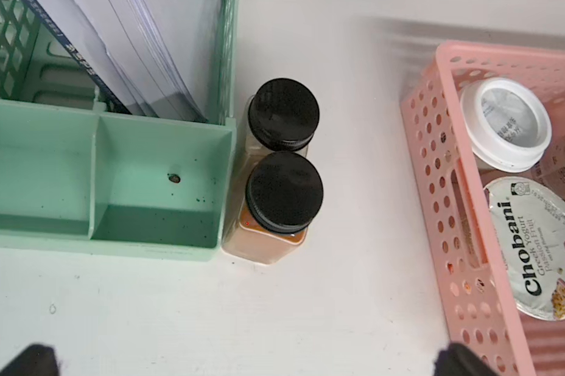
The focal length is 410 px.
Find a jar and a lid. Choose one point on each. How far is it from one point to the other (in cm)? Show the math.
Jar: at (280, 198), depth ~ 22.6 cm
Lid: at (548, 255), depth ~ 29.6 cm
Difference across the image ~ 20.6 cm
Depth difference = 29.6 - 22.6 = 7.0 cm
Straight-line distance = sqrt(difference across the image**2 + depth difference**2) = sqrt(20.6**2 + 7.0**2) = 21.8 cm
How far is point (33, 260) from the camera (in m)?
0.286
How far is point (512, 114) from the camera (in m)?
0.319
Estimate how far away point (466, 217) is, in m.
0.281
